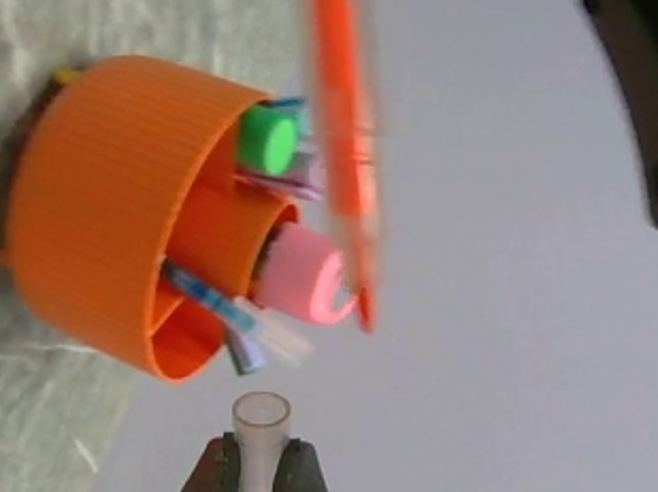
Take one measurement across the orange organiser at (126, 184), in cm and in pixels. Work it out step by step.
Physical size ≈ 13.5 cm
Edge pixels: (81, 340), (212, 77)
Size in the image = √((212 − 81)² + (340 − 77)²) = 294 px
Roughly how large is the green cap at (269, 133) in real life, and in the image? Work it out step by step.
Physical size ≈ 2.9 cm
Edge pixels: (269, 107), (269, 173)
Size in the image = 173 − 107 = 66 px
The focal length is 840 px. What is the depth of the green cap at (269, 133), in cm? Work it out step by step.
Distance = focal length × physical size ÷ size in the image = 840 × 2.9 ÷ 66 = 36.9 cm
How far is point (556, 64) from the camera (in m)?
0.645
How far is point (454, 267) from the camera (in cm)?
62.4
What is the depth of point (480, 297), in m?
0.617
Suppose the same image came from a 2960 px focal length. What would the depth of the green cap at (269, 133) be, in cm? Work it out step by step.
Distance = focal length × physical size ÷ size in the image = 2960 × 2.9 ÷ 66 = 130.1 cm
